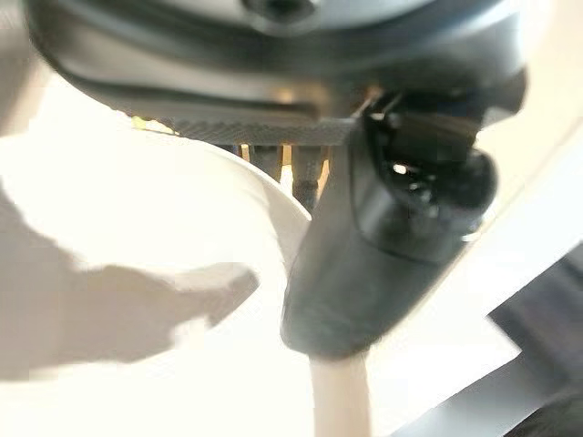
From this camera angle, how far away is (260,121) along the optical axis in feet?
0.17

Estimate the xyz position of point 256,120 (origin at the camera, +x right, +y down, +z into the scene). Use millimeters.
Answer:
(-9, -21, 53)

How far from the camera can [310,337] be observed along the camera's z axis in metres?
0.12

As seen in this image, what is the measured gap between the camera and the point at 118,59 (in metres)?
0.05

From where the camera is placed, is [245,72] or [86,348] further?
[86,348]

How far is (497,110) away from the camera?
0.146 ft

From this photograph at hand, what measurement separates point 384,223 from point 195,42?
0.04 metres

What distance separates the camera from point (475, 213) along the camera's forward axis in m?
0.04

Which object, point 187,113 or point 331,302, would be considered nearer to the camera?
point 187,113

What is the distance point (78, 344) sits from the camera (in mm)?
122

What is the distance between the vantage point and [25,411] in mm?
98

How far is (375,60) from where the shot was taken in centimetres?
4.1

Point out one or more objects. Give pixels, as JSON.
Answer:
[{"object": "plate", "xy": [138, 365]}]

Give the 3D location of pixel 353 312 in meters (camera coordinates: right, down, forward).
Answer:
(0.012, 0.021, 0.070)

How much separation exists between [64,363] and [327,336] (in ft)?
0.36

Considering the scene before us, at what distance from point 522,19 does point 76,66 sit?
7.0 cm

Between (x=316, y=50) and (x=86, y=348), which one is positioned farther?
(x=86, y=348)

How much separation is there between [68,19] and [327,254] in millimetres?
62
